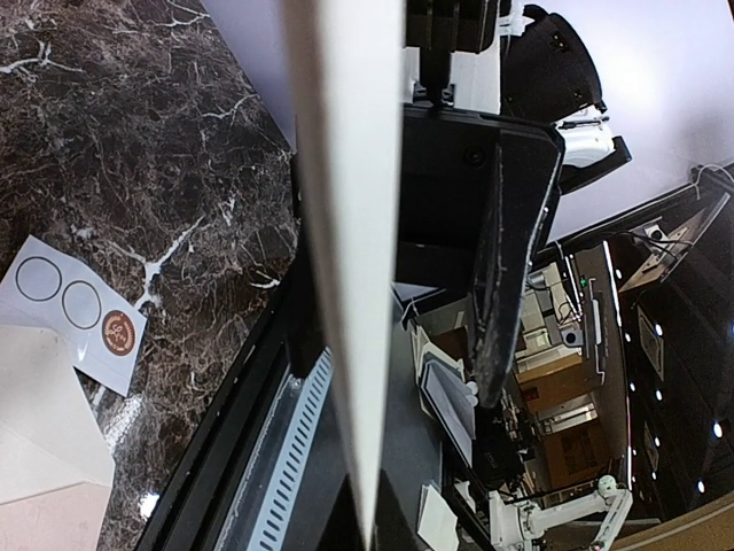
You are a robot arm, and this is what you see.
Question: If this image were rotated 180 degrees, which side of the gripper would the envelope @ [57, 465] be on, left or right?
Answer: right

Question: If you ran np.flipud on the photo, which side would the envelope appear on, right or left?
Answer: left

